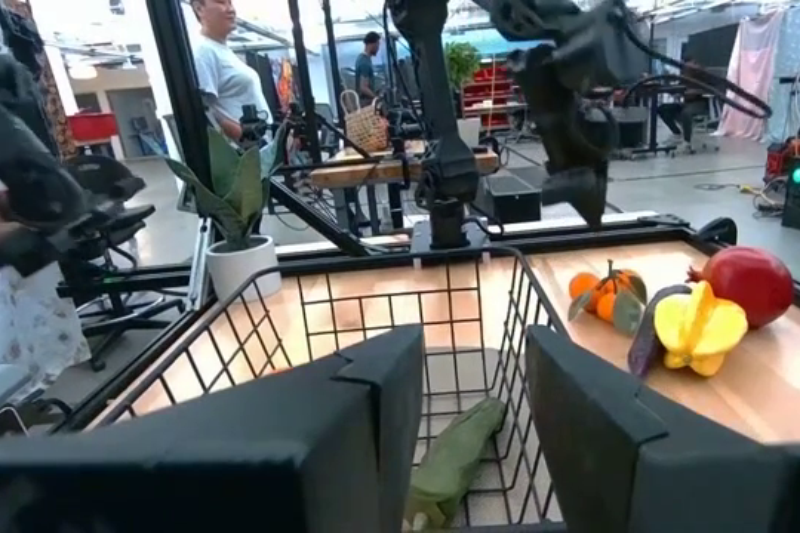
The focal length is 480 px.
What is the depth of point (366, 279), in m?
0.737
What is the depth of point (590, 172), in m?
0.524
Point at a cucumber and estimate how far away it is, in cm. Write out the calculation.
Position in the image: (443, 475)
Edges: (428, 450), (474, 474)
Size in the image = √((474 - 428)² + (474 - 450)²) = 52 px
True size ≈ 3.5 cm
Distance from the camera = focal length × true size / size in the image = 480 × 3.5 / 52 = 32.3 cm
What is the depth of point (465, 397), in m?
0.423
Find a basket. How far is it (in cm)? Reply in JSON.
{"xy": [365, 123], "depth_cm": 187.4}
